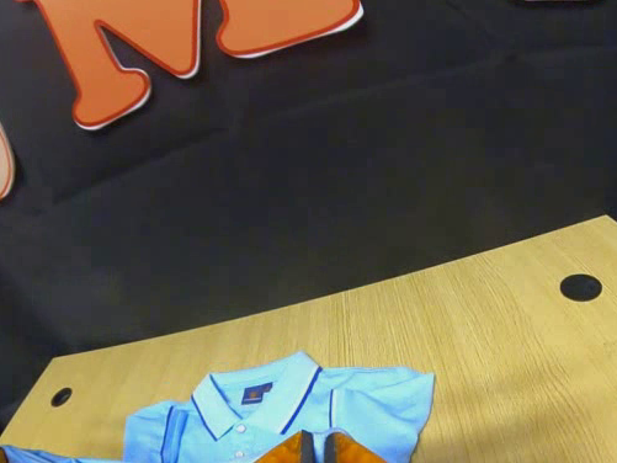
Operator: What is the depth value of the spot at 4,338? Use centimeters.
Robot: I'd estimate 56.3 cm.
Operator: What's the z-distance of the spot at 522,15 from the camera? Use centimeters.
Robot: It's roughly 31.1 cm from the lens.
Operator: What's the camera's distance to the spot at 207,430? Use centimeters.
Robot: It's roughly 35.8 cm from the lens.
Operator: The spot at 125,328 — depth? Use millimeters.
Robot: It's about 599 mm away.
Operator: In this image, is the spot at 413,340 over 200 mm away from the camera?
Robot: Yes
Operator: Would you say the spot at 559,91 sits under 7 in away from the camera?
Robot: No
